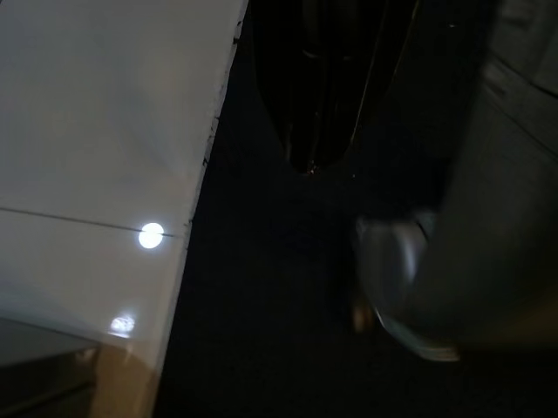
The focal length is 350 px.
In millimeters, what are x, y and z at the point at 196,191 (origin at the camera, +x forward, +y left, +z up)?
(676, 164, 41)

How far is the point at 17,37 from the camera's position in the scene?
2.657ft

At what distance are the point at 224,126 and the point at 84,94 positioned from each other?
360 mm

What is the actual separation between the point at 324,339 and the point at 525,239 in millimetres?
449

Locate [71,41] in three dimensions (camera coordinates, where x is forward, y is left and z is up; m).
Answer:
(0.809, 0.492, 0.400)

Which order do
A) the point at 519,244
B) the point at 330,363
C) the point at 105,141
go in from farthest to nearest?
1. the point at 105,141
2. the point at 330,363
3. the point at 519,244

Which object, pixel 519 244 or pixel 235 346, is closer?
pixel 519 244

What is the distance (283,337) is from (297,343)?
2.5 centimetres

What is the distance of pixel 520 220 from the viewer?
173 millimetres

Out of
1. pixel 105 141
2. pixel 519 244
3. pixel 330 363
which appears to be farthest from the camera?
pixel 105 141

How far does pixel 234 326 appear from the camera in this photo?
60.9 centimetres

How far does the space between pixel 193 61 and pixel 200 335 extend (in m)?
0.573

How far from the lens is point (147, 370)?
60.5 centimetres

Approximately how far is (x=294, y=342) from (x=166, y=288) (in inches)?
9.80

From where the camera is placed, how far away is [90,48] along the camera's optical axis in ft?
2.641

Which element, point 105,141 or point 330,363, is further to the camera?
point 105,141

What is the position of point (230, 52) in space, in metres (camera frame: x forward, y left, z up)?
(0.746, 0.108, 0.343)

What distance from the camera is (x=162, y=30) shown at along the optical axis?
796 mm

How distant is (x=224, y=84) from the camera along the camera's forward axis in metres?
0.725

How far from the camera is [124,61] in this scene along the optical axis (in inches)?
31.34

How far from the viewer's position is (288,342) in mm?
583

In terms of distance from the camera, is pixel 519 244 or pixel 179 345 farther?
pixel 179 345

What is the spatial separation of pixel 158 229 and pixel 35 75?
49.9cm
